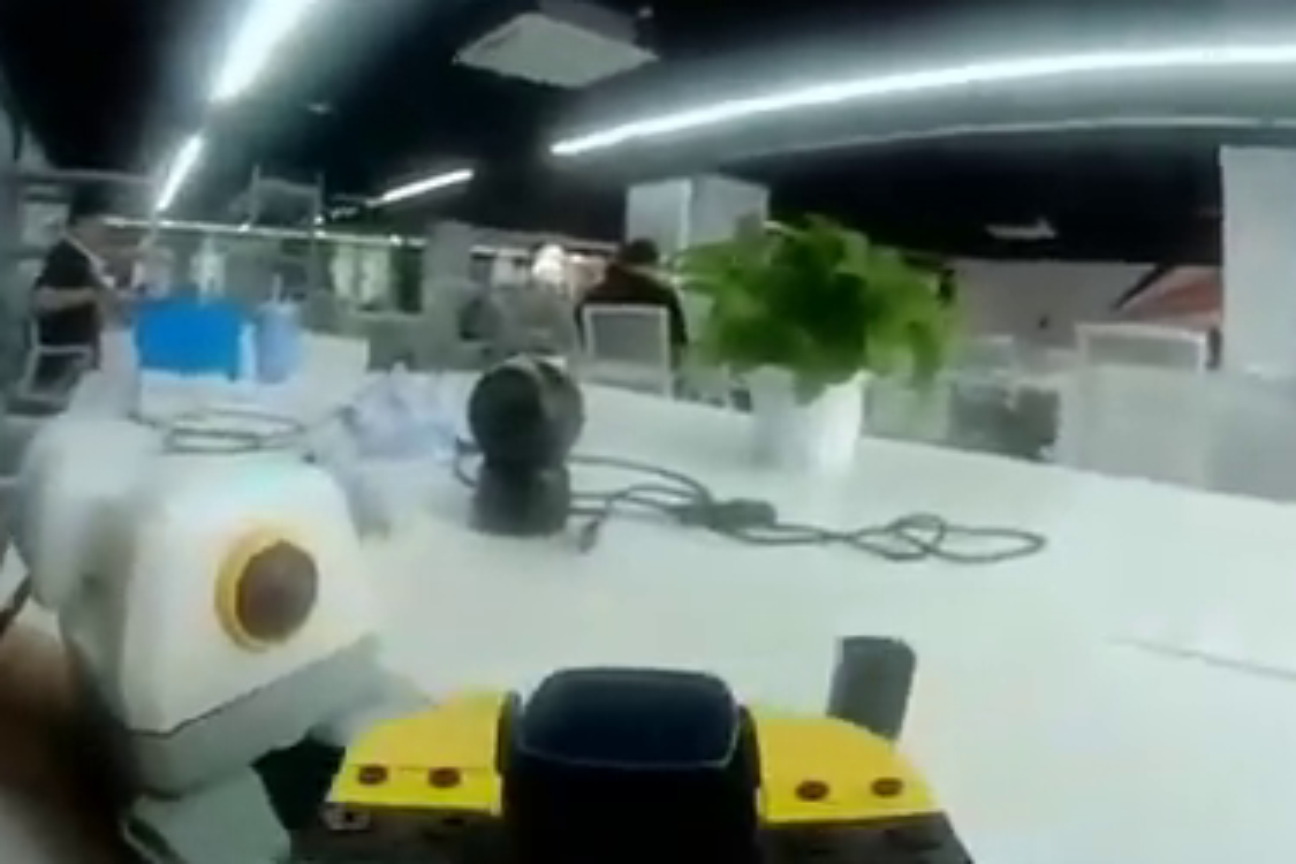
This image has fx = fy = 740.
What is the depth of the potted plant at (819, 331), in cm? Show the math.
Real size ≈ 26.3 cm
Edges: (741, 370), (930, 276)
Size in pixels = √((930 - 741)² + (370 - 276)²) = 211 px
Depth = focal length · real size / size in pixels = 740 · 26.3 / 211 = 92.2 cm
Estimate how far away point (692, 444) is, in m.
1.07
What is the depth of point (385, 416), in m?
0.80
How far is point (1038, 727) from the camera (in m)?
0.29
